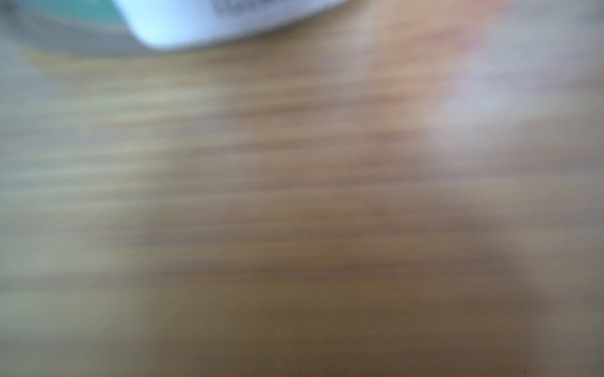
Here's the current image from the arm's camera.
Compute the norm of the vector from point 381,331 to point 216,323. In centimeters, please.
3.4
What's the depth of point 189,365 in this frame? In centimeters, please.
4.3
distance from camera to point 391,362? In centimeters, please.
4.1
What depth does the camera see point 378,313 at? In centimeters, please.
4.4
